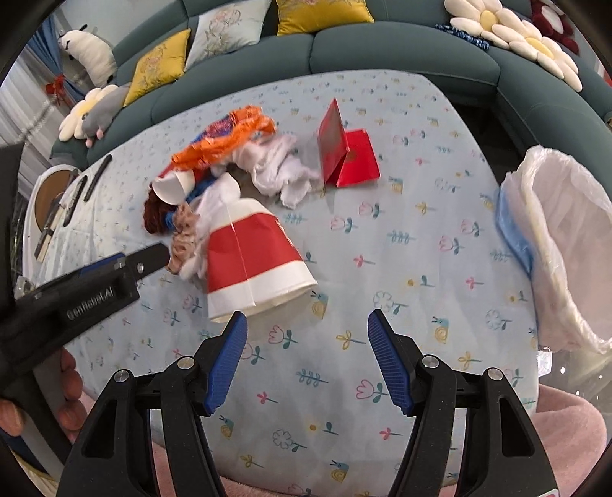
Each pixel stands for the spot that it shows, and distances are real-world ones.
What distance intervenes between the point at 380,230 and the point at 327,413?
0.152m

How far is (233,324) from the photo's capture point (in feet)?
0.343

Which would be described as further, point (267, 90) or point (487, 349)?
point (267, 90)

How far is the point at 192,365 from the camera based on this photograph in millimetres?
73

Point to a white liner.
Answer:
(562,245)

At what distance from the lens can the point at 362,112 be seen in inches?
10.57

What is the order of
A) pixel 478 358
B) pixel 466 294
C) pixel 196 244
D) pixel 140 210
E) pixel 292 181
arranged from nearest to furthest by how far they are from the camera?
1. pixel 478 358
2. pixel 466 294
3. pixel 196 244
4. pixel 292 181
5. pixel 140 210

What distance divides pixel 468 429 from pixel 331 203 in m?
0.202

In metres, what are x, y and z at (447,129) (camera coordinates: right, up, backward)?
(0.176, 0.160, -0.229)

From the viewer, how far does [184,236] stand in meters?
0.181

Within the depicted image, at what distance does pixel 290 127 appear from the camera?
0.283 m

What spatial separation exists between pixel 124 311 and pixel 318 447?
0.259 m

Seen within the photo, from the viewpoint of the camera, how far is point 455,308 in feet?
0.509

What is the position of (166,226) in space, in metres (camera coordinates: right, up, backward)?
(-0.168, 0.037, -0.247)

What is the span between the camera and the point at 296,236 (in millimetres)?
210

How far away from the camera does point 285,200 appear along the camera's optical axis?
8.84 inches

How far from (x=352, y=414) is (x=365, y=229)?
0.491ft

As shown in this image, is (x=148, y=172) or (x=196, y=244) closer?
(x=196, y=244)
